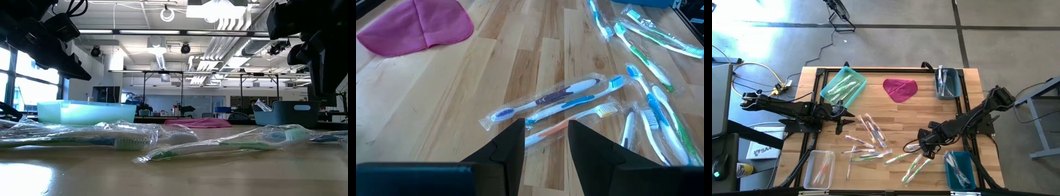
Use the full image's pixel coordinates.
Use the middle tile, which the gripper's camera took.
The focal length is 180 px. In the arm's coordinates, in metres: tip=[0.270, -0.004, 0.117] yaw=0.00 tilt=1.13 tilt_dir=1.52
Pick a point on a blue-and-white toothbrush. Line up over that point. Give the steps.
Blue-and-white toothbrush: at (576, 102)
Where the gripper would land: (531, 188)
Offset right in the picture ≈ 0.064 m
Offset up in the picture ≈ 0.112 m
Picture right, in the arm's axes = (cos(yaw), sin(yaw)) = (cos(0.00), sin(0.00)) = (1.000, 0.000)
Picture up, in the arm's axes = (-sin(yaw), cos(yaw)) = (0.000, 1.000)
Move = offset right · picture right + offset up · picture up = 0.064 · (1.000, 0.000) + 0.112 · (0.000, 1.000) = (0.064, 0.112) m
New position = tip + move = (0.270, -0.004) + (0.064, 0.112) = (0.334, 0.108) m
Distance to move = √(0.064² + 0.112²) = 0.129 m
Lined up before moving (within 0.02 m)? 0.129 ≥ 0.02, so no
